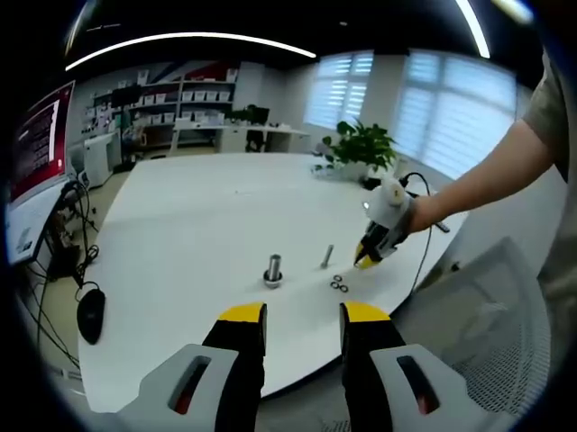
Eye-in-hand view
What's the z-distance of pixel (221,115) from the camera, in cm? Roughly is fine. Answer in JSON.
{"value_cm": 276}
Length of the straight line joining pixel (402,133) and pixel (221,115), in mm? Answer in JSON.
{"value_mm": 2935}
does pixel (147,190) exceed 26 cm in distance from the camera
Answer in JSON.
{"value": true}
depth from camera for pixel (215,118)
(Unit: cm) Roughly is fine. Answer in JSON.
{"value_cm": 273}
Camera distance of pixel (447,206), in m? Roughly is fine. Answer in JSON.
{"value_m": 0.26}
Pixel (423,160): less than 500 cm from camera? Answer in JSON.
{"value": true}
